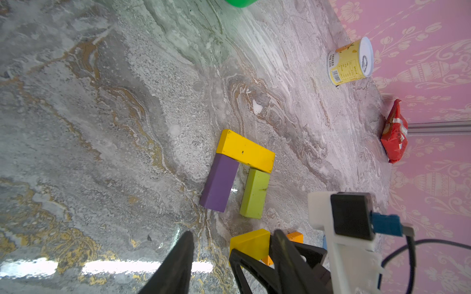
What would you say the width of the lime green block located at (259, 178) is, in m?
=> 0.032 m
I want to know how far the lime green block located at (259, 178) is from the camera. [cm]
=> 23.0 cm
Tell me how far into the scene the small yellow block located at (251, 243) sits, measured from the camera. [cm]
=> 20.4 cm
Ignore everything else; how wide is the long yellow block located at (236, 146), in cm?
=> 3.0 cm
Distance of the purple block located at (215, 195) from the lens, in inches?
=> 7.5 in
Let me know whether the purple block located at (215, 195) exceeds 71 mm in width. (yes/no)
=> no
